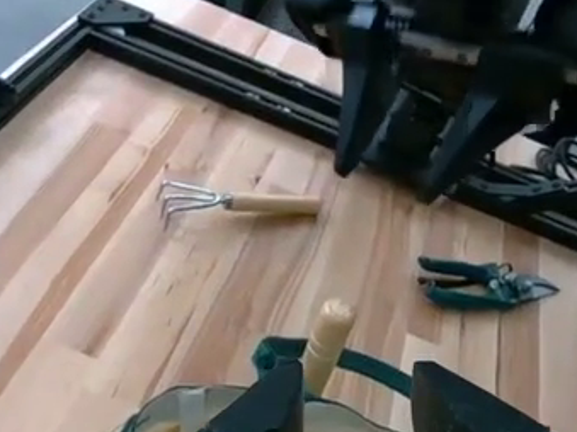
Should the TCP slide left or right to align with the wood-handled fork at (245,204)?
Left.
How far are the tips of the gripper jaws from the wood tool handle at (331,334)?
Approximately 13.9 centimeters.
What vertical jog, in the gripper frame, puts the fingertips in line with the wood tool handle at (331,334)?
Down 4.4 centimeters.
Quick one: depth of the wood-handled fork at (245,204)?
Approximately 50.8 centimeters.
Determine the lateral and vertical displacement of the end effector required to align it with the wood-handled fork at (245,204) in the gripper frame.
Left 6.9 centimeters, down 3.6 centimeters.
